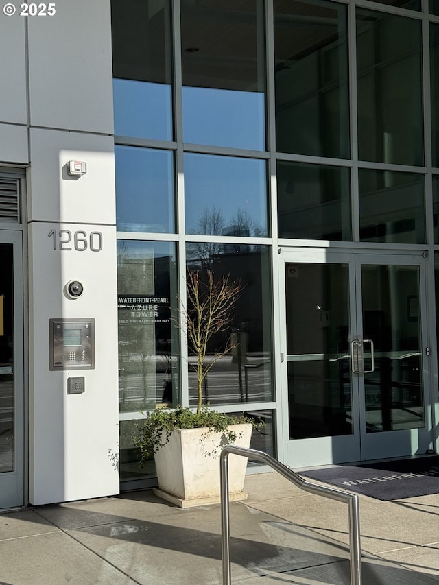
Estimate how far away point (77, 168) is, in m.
6.012
